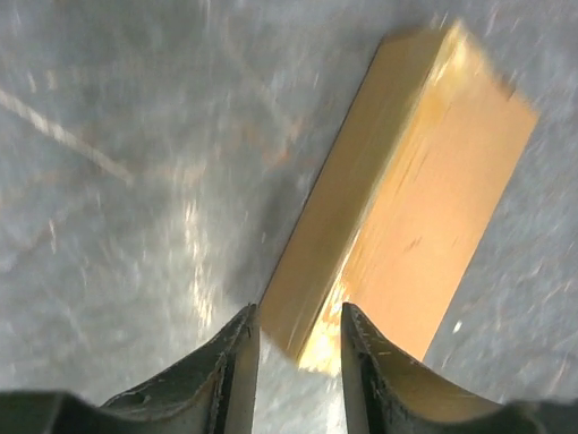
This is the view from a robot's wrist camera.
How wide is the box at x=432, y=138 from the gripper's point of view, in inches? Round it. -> about 4 in
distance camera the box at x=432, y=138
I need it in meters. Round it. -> about 0.22 m
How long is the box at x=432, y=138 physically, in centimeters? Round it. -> about 18 cm
